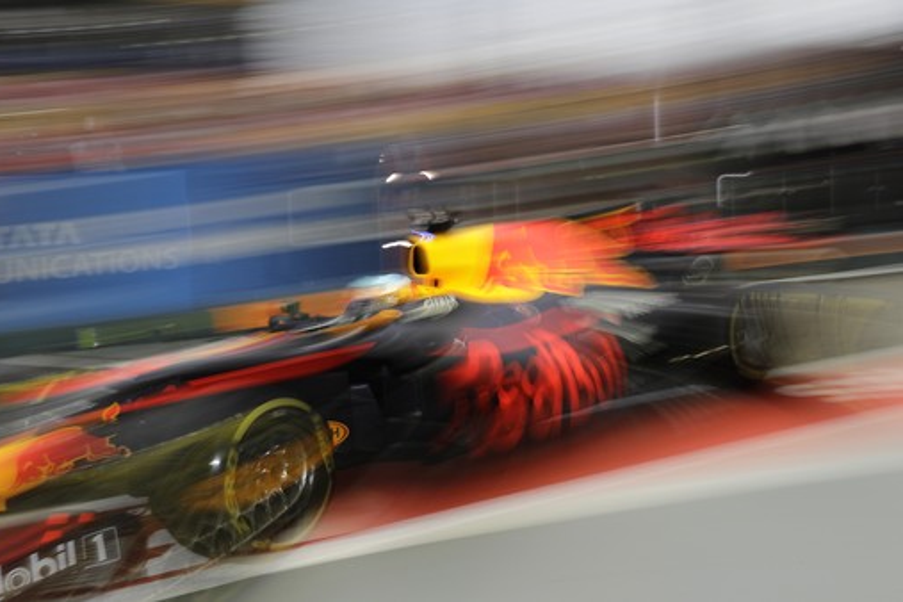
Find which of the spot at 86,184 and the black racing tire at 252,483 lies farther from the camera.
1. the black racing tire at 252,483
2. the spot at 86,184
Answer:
1
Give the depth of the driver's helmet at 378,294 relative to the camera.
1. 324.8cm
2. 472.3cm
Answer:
2
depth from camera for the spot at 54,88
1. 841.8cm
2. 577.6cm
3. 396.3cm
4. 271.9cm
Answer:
3
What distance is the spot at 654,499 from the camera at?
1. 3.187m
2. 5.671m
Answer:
2
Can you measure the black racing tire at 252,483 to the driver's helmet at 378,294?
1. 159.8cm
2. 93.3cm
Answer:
2
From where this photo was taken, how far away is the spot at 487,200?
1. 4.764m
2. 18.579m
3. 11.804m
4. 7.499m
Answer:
1
